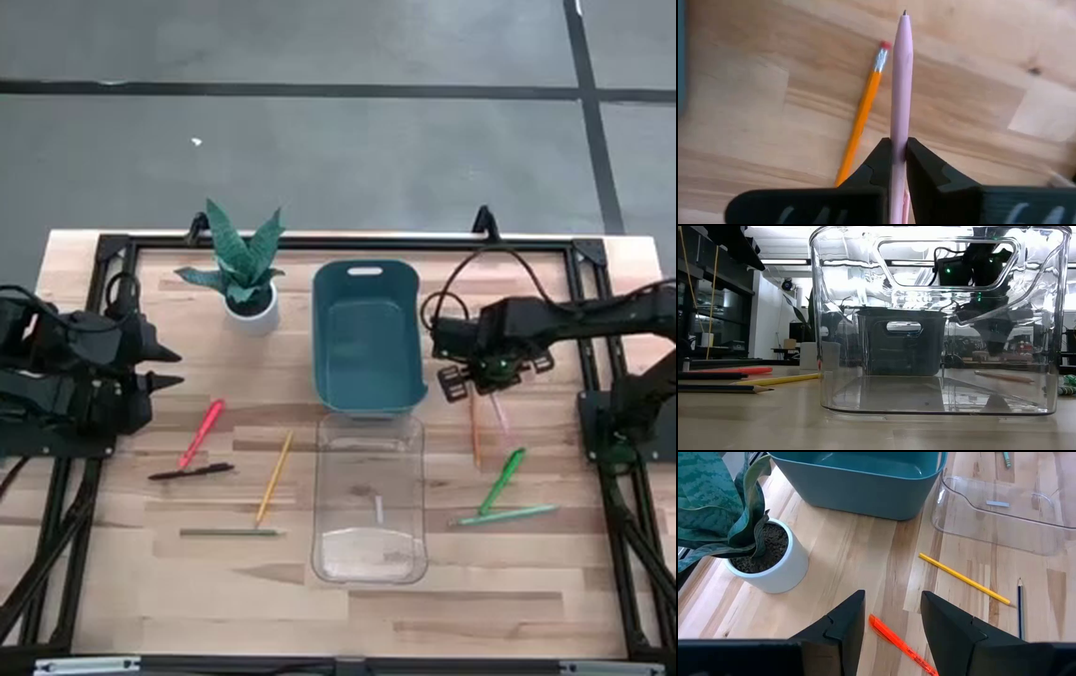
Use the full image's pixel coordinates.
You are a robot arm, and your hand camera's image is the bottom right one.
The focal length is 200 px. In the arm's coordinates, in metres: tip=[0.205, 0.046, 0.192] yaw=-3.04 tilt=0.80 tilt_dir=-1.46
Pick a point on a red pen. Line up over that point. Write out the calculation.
Red pen: at (902, 646)
Where the gripper would land: (887, 640)
Gap right in the picture ≈ 0.022 m
Gap up in the picture ≈ -0.009 m
Picture right, in the arm's axes = (cos(yaw), sin(yaw)) = (cos(-3.04), sin(-3.04)) = (-0.995, -0.101)
Picture up, in the arm's axes = (-sin(yaw), cos(yaw)) = (0.101, -0.995)
Move = gap right × picture right + gap up × picture up = 0.022 × (-0.995, -0.101) + (-0.009) × (0.101, -0.995) = (-0.023, 0.007) m
Target = tip + move = (0.205, 0.046) + (-0.023, 0.007) = (0.182, 0.053) m
Length of the move = √((-0.023)² + 0.007²) = 0.024 m
Lined up before moving (within 0.02 m)? 0.024 ≥ 0.02, so no
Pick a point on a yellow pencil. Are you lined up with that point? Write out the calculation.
Yellow pencil: at (964, 578)
Where the gripper would land: (887, 640)
Gap right in the picture ≈ 0.129 m
Gap up in the picture ≈ 0.094 m
Picture right, in the arm's axes = (cos(yaw), sin(yaw)) = (cos(-3.04), sin(-3.04)) = (-0.995, -0.101)
Picture up, in the arm's axes = (-sin(yaw), cos(yaw)) = (0.101, -0.995)
Move = gap right × picture right + gap up × picture up = 0.129 × (-0.995, -0.101) + 0.094 × (0.101, -0.995) = (-0.119, -0.107) m
Target = tip + move = (0.205, 0.046) + (-0.119, -0.107) = (0.086, -0.061) m
Length of the move = √((-0.119)² + (-0.107)²) = 0.160 m
Lined up (within 0.02 m)? 0.160 ≥ 0.02, so no
